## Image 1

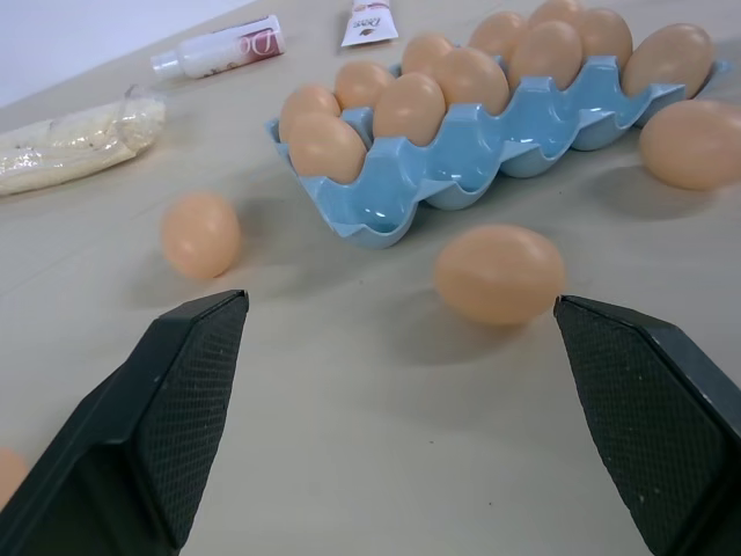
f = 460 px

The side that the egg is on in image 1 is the right.
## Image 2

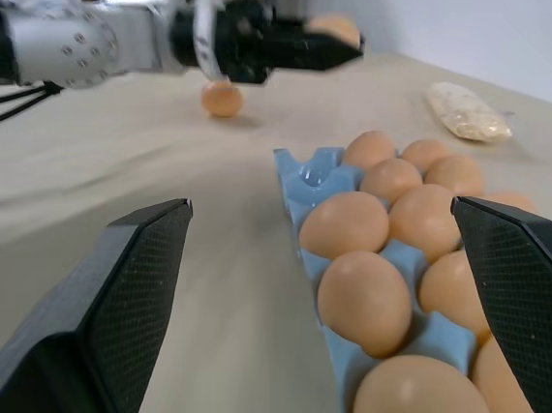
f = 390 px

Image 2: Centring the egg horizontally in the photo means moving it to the left.
